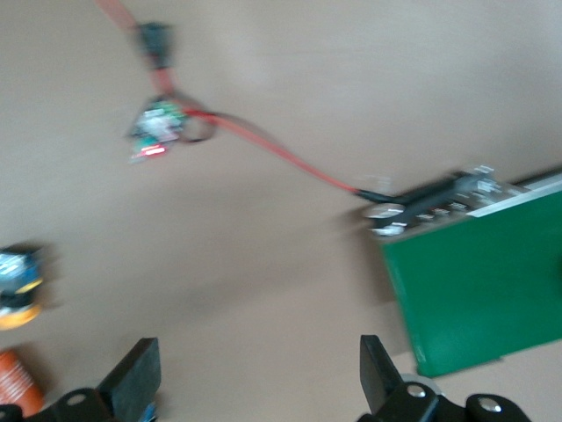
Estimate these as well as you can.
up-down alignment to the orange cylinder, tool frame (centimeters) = 14.9 down
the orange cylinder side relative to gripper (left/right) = left
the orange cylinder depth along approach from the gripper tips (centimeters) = 20.0
